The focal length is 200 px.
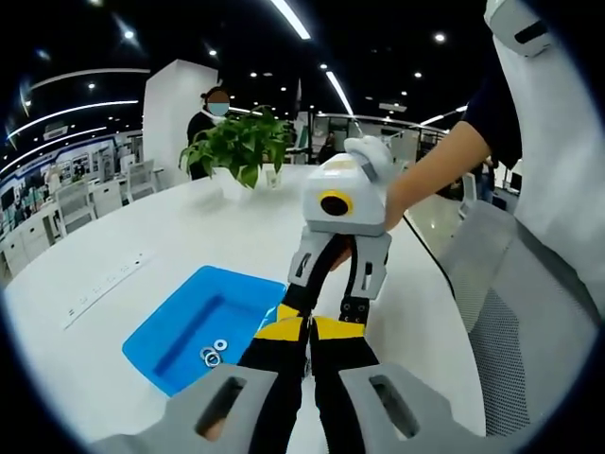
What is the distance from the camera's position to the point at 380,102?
175.75 inches

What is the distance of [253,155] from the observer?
22.99 inches

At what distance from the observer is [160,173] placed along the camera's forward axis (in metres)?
2.23

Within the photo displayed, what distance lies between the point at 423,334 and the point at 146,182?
9.882 feet

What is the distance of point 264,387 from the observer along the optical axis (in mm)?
46

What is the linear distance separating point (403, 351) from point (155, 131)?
3616 millimetres

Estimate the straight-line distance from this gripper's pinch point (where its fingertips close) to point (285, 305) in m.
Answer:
0.06

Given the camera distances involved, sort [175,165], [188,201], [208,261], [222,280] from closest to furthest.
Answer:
1. [222,280]
2. [208,261]
3. [188,201]
4. [175,165]

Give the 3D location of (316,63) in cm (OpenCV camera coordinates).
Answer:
(19.0, -324.2, 295.1)

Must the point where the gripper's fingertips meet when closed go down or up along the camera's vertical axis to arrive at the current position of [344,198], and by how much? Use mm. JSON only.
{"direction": "up", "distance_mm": 82}

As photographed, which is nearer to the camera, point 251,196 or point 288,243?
point 288,243

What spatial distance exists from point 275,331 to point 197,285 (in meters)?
0.18

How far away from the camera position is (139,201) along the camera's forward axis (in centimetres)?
70.6

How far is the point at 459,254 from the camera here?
0.31m

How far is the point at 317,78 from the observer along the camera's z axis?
3.59 m

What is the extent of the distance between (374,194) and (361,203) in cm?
1.4

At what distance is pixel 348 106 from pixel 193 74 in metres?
4.17

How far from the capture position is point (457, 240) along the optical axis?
328 mm

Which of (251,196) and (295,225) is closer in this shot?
(295,225)

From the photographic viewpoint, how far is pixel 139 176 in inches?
73.05

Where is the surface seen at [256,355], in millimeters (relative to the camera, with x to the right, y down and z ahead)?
(-20, 50, 65)

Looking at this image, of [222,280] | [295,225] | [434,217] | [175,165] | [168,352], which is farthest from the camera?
[434,217]

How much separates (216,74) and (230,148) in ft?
11.75

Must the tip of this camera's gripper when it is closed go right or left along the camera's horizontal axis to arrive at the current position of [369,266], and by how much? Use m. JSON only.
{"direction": "right", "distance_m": 0.051}

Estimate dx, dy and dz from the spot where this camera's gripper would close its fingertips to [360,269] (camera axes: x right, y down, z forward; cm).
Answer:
(4.3, -2.3, 5.0)

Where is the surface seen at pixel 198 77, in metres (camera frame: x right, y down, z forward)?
(-1.803, -2.512, 2.229)

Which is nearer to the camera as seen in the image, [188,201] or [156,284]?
[156,284]
